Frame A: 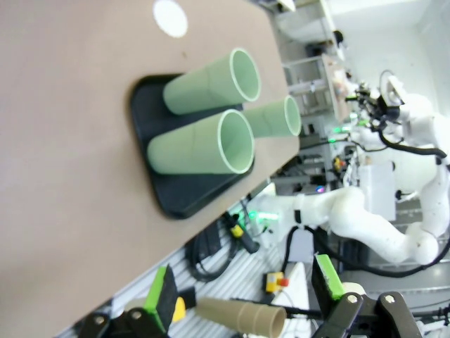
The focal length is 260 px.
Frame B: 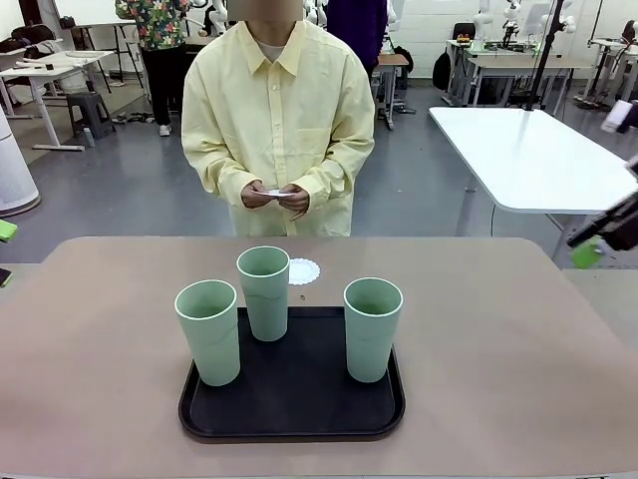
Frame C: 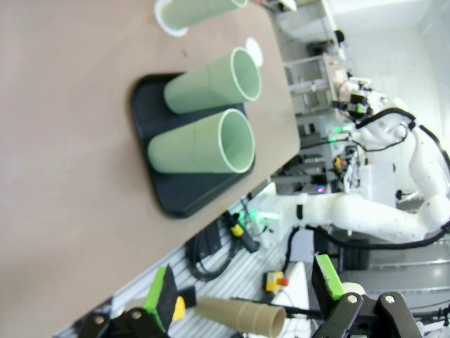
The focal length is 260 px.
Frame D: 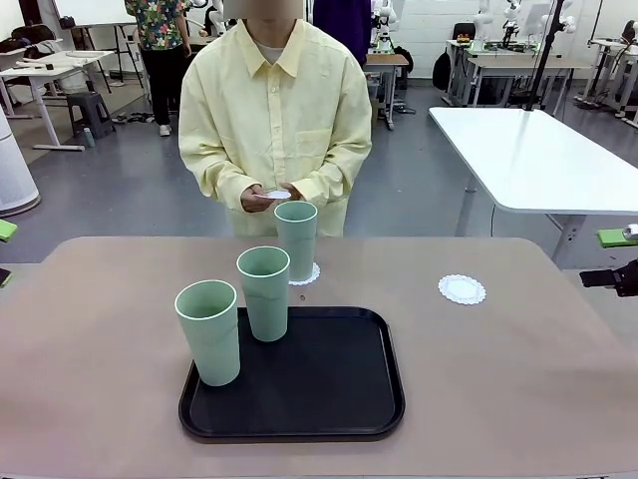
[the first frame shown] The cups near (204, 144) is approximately 74 mm in width.
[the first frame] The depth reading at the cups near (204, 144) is 321 mm.
